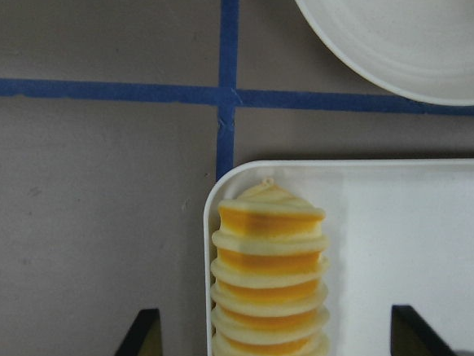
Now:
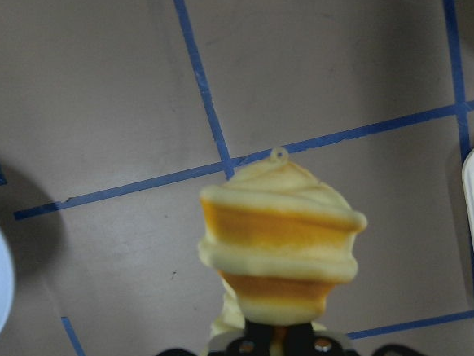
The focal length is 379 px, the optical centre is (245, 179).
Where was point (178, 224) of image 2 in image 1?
out of view
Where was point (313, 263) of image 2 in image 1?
moved
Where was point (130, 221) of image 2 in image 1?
out of view
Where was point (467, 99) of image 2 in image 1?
[238, 86]
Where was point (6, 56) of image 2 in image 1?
out of view
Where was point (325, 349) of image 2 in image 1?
on the gripper
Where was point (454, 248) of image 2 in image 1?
[185, 327]
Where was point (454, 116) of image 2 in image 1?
[214, 108]
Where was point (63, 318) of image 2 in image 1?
out of view
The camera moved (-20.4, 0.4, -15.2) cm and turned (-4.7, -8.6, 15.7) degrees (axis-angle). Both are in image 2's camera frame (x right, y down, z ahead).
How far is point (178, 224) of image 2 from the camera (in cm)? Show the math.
Match in image 1: out of view, so can't triangulate
Estimated depth ~ 41.9 cm
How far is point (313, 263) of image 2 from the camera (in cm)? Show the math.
Match in image 1: it moved, so can't triangulate
Estimated depth ~ 13.4 cm
